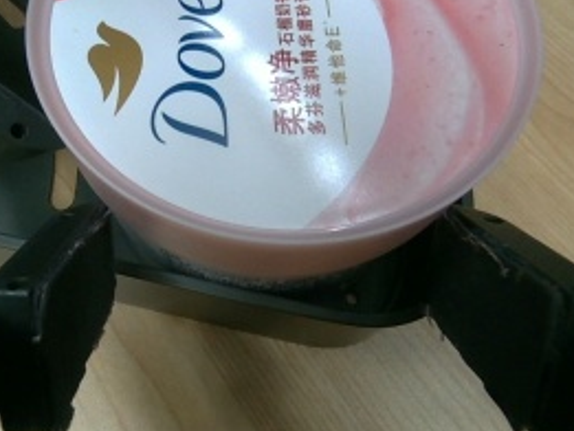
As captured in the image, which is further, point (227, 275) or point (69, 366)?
point (227, 275)

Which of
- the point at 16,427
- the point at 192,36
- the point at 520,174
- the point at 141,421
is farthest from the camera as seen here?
the point at 520,174

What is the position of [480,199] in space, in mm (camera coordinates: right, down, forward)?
(64, -6, 171)

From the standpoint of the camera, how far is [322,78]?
88 mm

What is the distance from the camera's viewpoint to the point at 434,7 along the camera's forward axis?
98 mm

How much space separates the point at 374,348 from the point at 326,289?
0.93 inches

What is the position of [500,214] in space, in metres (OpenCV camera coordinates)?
(0.070, 0.000, 0.170)

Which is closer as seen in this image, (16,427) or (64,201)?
(16,427)

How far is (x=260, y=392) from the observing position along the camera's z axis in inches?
5.36

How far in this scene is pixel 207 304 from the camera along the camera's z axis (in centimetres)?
9.9

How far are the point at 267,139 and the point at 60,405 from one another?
0.053 meters

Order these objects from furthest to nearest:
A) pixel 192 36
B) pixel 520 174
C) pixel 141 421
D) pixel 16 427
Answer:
pixel 520 174 → pixel 141 421 → pixel 192 36 → pixel 16 427

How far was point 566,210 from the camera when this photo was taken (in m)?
0.175

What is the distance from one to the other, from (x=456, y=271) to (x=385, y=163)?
0.079ft

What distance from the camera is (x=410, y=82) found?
9.1 cm

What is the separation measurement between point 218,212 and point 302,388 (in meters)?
0.081

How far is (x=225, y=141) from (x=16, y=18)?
140mm

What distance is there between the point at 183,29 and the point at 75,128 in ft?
0.092

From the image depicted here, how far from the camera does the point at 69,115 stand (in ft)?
0.258

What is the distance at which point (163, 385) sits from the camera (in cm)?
13.2

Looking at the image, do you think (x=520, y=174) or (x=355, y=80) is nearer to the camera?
(x=355, y=80)

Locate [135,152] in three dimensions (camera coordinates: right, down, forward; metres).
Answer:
(-0.026, -0.011, 0.079)

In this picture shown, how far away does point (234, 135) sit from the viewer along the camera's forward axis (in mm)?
82
